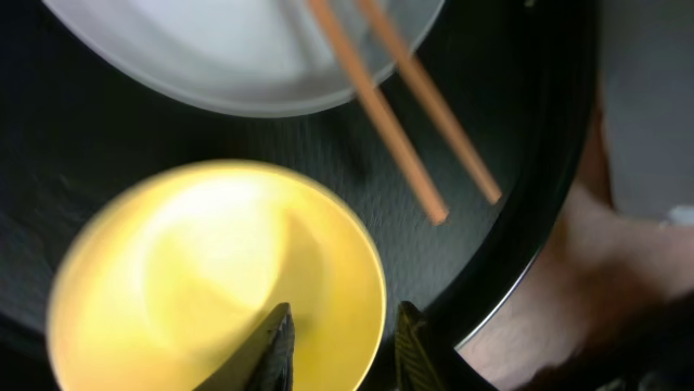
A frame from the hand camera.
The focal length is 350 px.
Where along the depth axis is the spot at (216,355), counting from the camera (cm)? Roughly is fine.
roughly 18 cm
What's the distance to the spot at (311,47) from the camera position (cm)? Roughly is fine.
roughly 17 cm
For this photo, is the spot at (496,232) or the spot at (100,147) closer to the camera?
the spot at (100,147)
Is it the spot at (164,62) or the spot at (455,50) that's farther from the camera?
the spot at (455,50)
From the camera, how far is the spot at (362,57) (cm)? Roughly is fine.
roughly 17 cm
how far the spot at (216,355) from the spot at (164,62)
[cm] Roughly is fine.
roughly 14 cm
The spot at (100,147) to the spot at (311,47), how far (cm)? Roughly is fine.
roughly 11 cm
